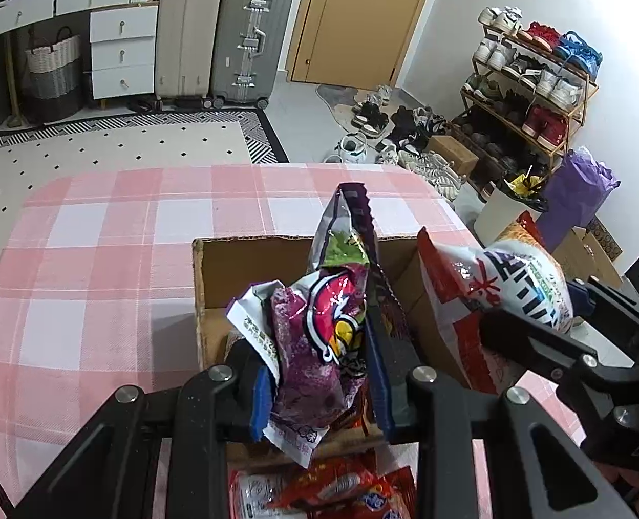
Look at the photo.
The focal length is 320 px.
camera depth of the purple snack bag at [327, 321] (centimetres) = 10.6
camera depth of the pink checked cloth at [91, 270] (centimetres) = 29.9
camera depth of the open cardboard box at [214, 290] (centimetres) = 28.8
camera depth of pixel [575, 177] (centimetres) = 114.1
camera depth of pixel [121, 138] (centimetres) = 133.7
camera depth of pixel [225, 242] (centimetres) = 24.7
